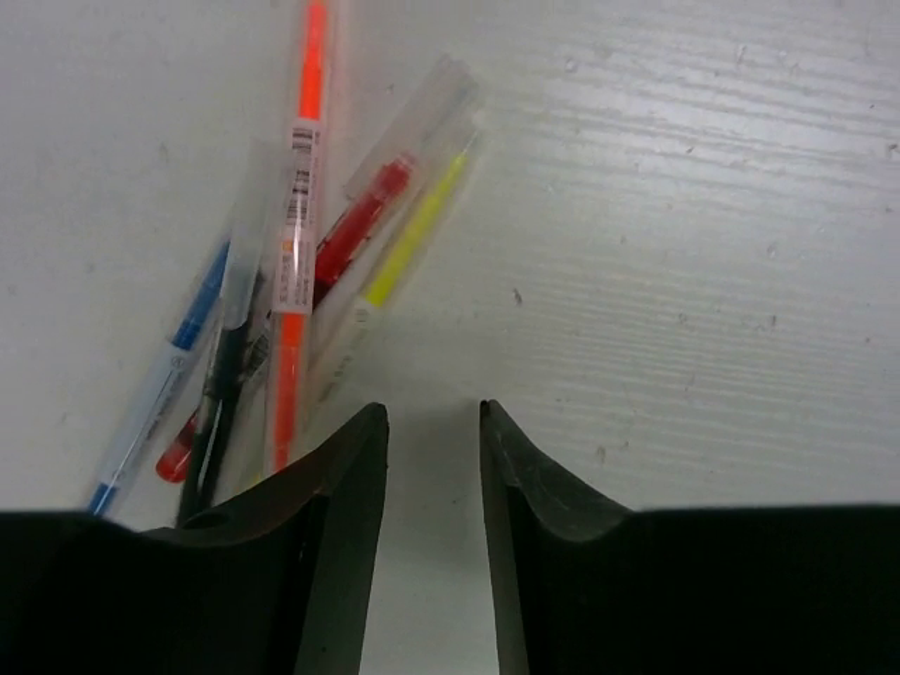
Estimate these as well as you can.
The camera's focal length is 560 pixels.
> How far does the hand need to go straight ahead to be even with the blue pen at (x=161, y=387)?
Approximately 1.0 cm
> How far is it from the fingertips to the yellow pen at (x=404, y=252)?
Approximately 4.4 cm
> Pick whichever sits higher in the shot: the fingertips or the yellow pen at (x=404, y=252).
The yellow pen at (x=404, y=252)
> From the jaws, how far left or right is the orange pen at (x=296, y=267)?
Left by 3.5 cm
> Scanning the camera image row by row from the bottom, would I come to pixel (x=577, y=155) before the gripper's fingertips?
No
